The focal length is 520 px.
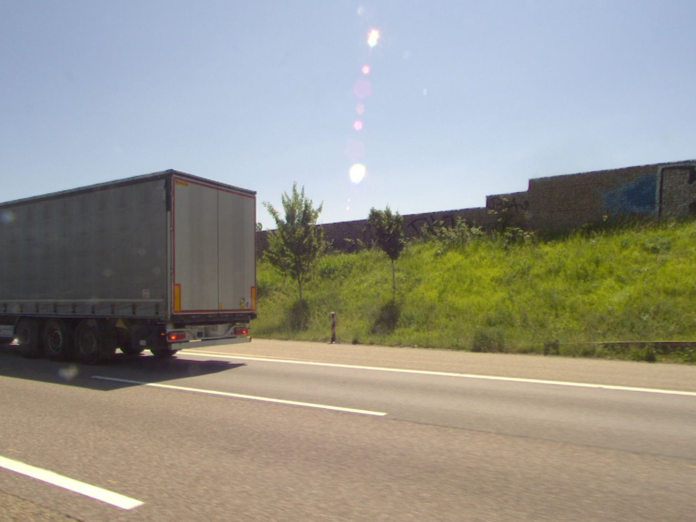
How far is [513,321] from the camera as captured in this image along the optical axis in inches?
721

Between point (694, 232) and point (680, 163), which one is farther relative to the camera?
point (680, 163)

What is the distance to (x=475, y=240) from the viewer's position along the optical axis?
81.8 ft

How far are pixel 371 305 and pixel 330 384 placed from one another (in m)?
13.7

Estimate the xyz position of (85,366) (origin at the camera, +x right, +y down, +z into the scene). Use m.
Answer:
(-5.84, 2.25, 11.35)

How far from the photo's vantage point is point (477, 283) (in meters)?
21.3

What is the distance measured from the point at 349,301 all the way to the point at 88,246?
1384cm

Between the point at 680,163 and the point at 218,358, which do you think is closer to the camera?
the point at 218,358

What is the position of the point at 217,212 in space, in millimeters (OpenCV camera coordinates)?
(-2823, -998, 11315)

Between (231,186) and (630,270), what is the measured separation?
14449mm

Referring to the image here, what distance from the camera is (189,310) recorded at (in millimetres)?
10542

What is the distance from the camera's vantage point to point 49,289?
12532 millimetres

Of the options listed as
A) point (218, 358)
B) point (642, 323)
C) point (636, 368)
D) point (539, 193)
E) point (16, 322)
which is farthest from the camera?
point (539, 193)

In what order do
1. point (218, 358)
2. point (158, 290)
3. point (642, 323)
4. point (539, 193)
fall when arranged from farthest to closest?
1. point (539, 193)
2. point (642, 323)
3. point (218, 358)
4. point (158, 290)

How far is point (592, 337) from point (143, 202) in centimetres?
1171

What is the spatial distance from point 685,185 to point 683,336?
8804 mm

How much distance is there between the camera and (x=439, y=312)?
2056 centimetres

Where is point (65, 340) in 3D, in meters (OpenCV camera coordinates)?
(-6.79, 1.83, 12.31)

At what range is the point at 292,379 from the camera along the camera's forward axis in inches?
383

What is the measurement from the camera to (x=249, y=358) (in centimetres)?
1289

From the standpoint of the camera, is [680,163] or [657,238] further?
[680,163]

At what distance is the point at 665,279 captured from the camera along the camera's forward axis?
17.6 metres

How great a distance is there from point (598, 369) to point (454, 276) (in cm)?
1103
